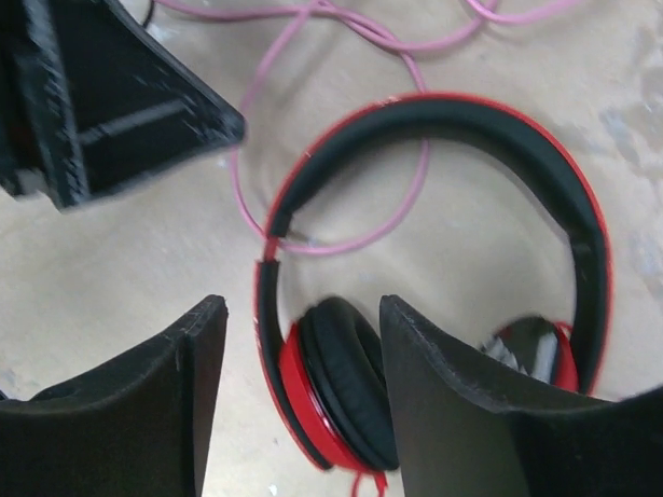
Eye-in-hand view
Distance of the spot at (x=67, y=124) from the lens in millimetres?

138mm

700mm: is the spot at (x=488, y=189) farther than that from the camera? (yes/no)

no

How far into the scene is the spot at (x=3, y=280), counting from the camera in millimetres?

300mm

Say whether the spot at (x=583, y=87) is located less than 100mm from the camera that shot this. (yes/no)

no

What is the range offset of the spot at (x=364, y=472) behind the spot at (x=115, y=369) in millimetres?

125mm

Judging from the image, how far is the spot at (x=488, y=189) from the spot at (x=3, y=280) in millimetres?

314mm

